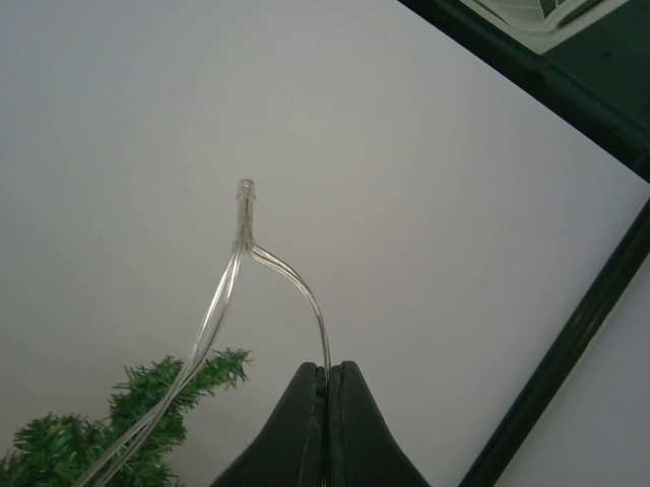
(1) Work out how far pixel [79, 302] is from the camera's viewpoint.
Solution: 571 millimetres
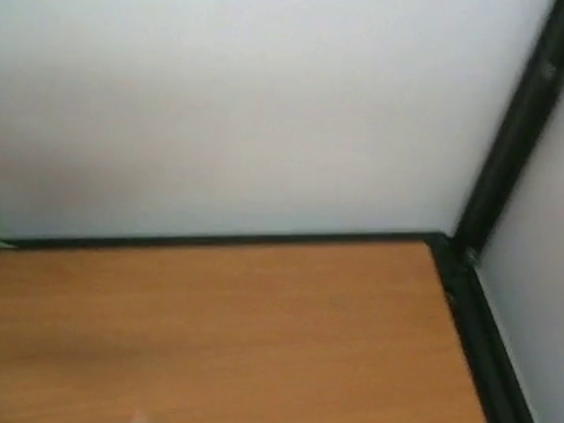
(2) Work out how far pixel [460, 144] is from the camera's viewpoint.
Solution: 550 millimetres
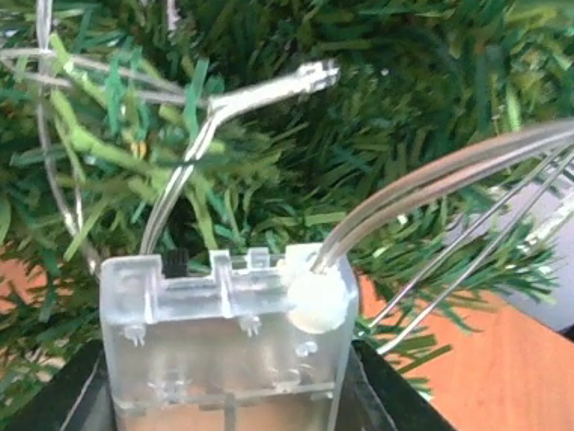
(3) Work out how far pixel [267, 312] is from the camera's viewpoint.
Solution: 76 millimetres
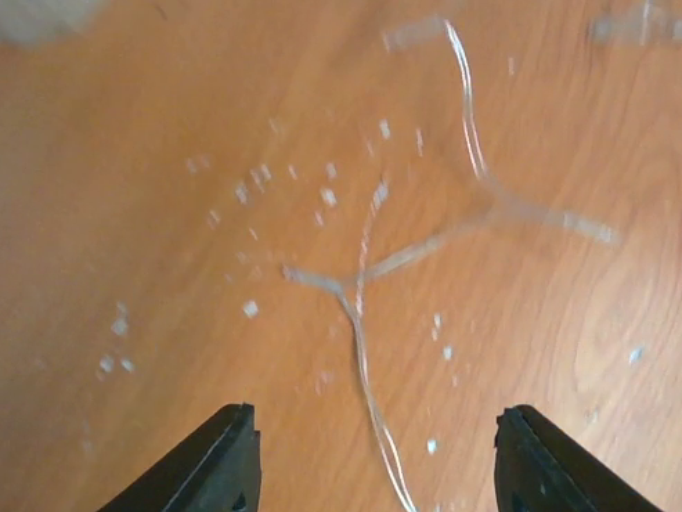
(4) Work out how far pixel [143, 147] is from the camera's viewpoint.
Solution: 267 millimetres
